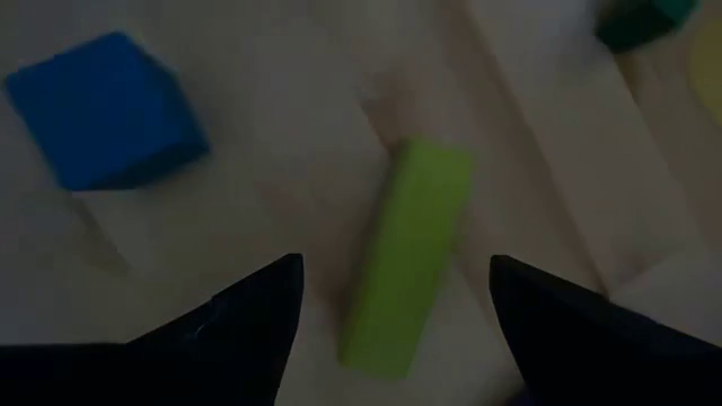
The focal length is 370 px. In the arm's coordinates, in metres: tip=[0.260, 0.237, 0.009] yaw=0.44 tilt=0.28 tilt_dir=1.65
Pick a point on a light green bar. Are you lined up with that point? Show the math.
Light green bar: at (407, 254)
Where the gripper would land: (394, 260)
Offset right in the image ≈ 0.004 m
Offset up in the image ≈ 0.001 m
Image right, in the arm's axes = (cos(yaw), sin(yaw)) = (cos(0.44), sin(0.44)) = (0.905, 0.426)
Image up, in the arm's axes = (-sin(yaw), cos(yaw)) = (-0.426, 0.905)
Move = offset right × image right + offset up × image up = 0.004 × (0.905, 0.426) + 0.001 × (-0.426, 0.905) = (0.003, 0.003) m
Target = tip + move = (0.260, 0.237) + (0.003, 0.003) = (0.263, 0.240) m
Distance to move = √(0.003² + 0.003²) = 0.004 m
Lined up (within 0.02 m)? 0.004 < 0.02, so yes
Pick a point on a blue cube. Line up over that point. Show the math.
Blue cube: at (107, 107)
Where the gripper would land: (394, 260)
Offset right in the image ≈ -0.073 m
Offset up in the image ≈ 0.042 m
Image right, in the arm's axes = (cos(yaw), sin(yaw)) = (cos(0.44), sin(0.44)) = (0.905, 0.426)
Image up, in the arm's axes = (-sin(yaw), cos(yaw)) = (-0.426, 0.905)
Move = offset right × image right + offset up × image up = -0.073 × (0.905, 0.426) + 0.042 × (-0.426, 0.905) = (-0.084, 0.007) m
Target = tip + move = (0.260, 0.237) + (-0.084, 0.007) = (0.176, 0.244) m
Distance to move = √((-0.084)² + 0.007²) = 0.084 m
Lined up already (within 0.02 m)? 0.084 ≥ 0.02, so no
